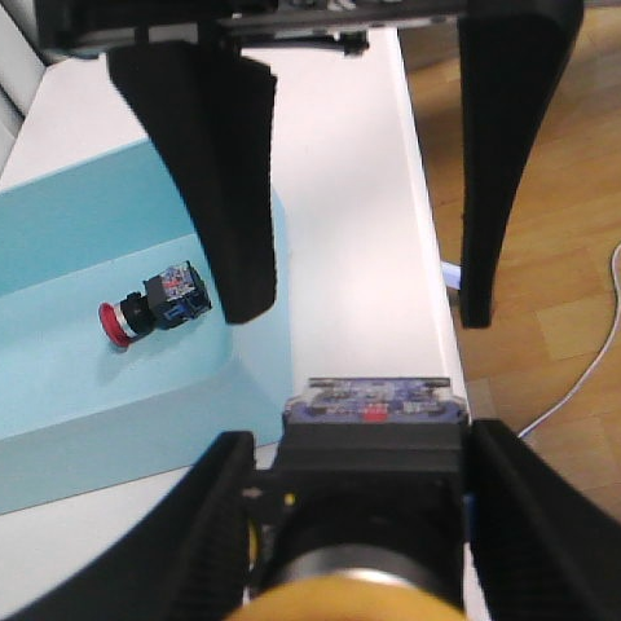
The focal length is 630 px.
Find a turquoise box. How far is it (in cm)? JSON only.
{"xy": [202, 388], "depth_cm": 33.3}
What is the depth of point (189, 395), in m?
0.335
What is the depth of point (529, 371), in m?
1.207
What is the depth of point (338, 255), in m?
0.491
